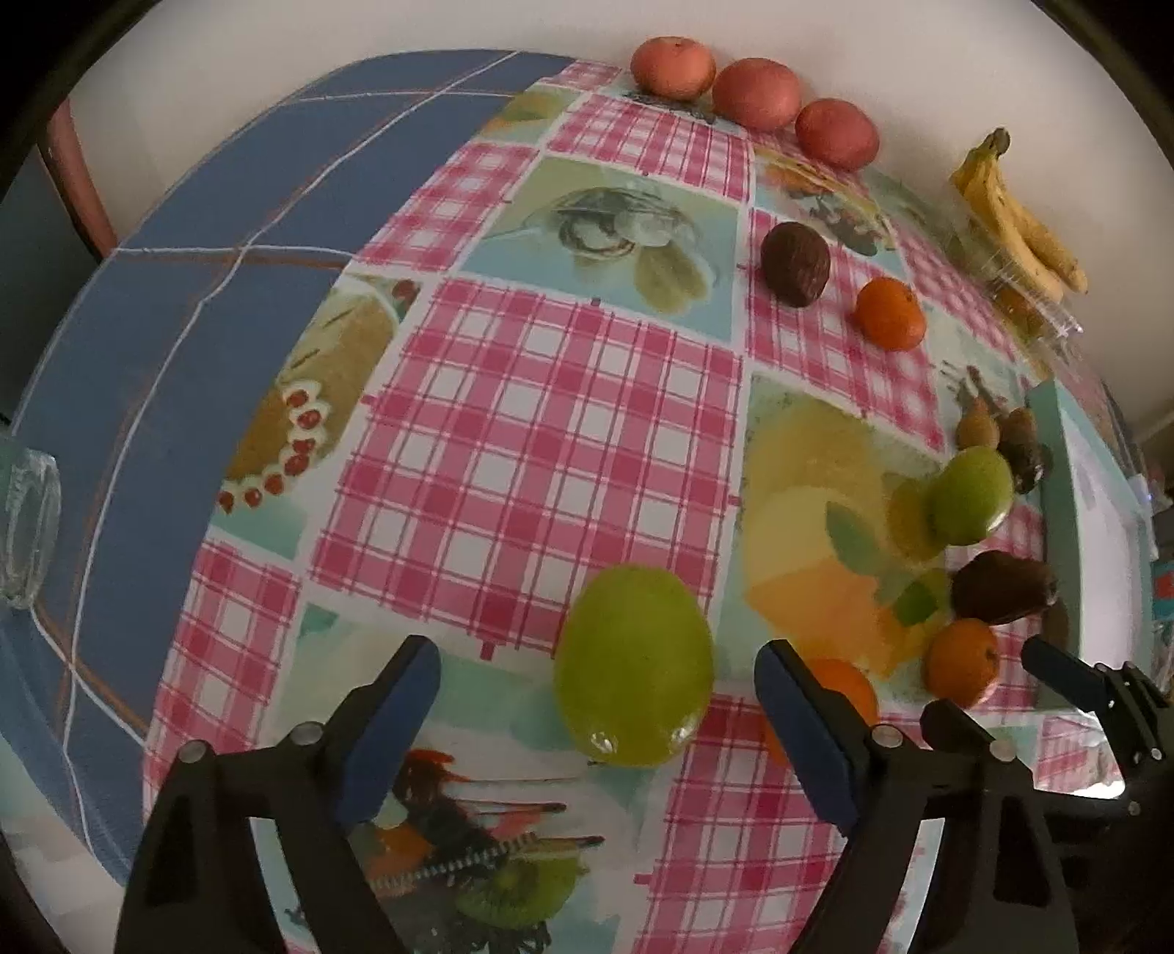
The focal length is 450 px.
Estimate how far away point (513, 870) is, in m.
0.096
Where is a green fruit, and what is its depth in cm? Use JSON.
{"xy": [633, 657], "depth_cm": 9.3}
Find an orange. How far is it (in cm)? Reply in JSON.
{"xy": [886, 316], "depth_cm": 16.5}
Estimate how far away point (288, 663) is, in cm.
10.6
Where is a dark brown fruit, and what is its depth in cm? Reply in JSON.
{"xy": [797, 260], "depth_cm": 16.1}
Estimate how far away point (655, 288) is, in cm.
16.8
